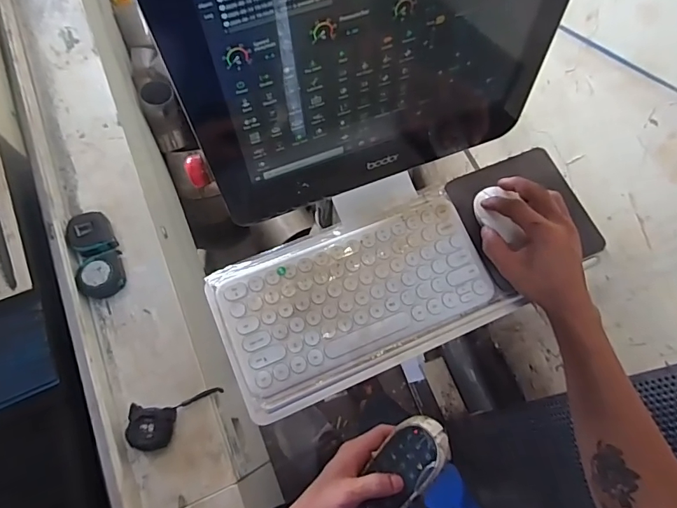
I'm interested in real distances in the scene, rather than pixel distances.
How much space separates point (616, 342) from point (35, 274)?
3.703ft

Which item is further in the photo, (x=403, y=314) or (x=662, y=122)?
(x=662, y=122)

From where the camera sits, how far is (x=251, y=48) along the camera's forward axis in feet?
1.019

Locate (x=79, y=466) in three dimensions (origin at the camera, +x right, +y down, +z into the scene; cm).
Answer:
(-41.4, 34.0, 73.5)

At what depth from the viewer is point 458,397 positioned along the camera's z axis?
152.4cm

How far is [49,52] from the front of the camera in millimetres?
1031

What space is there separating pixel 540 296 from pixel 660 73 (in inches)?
17.17

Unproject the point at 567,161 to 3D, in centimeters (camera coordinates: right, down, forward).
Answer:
(45.8, -18.5, 92.0)

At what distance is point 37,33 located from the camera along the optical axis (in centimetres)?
105.0

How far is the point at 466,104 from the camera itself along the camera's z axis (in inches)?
23.04

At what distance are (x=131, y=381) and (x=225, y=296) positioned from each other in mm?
416

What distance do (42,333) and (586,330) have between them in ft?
2.692

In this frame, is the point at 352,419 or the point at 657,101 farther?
the point at 352,419

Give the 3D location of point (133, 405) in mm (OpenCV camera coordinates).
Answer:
(-335, 247, 752)

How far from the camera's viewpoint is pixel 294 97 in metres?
0.363

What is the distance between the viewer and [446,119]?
0.594m

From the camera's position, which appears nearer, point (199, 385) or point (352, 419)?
point (199, 385)

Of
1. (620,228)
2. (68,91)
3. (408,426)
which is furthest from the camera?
(68,91)

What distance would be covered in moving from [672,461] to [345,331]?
331 mm

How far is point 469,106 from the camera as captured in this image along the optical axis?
0.582m

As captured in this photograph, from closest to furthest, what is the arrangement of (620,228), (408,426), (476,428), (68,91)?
(408,426) → (620,228) → (68,91) → (476,428)

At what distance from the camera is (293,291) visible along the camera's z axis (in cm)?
49.5

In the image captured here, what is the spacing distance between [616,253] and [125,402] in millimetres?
923
